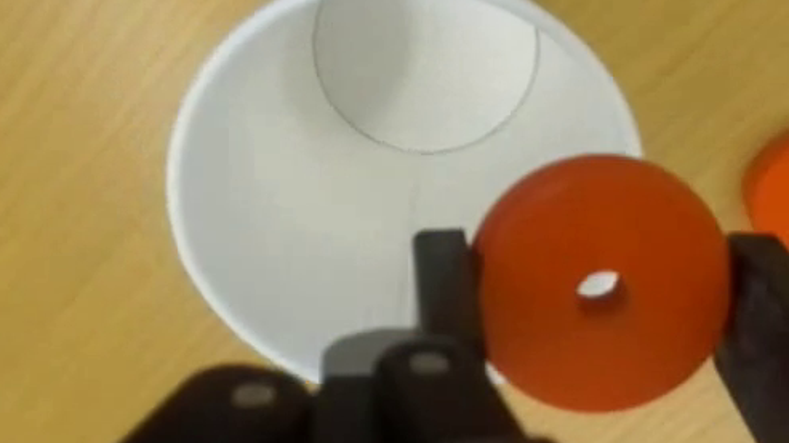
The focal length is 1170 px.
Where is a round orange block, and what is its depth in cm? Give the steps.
Pixel: (599, 239)
Edge pixels: (594, 155), (615, 410)
Span in the image = sqrt((615 - 594)^2 + (410 - 155)^2) = 256 px
Real span ≈ 3.6 cm
Distance from the camera = focal length * real span / span in the image = 1170 * 3.6 / 256 = 16.5 cm
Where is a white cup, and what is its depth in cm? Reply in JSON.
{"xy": [400, 87], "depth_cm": 32.2}
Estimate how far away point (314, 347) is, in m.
0.236
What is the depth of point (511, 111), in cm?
32.2
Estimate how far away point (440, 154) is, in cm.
32.6
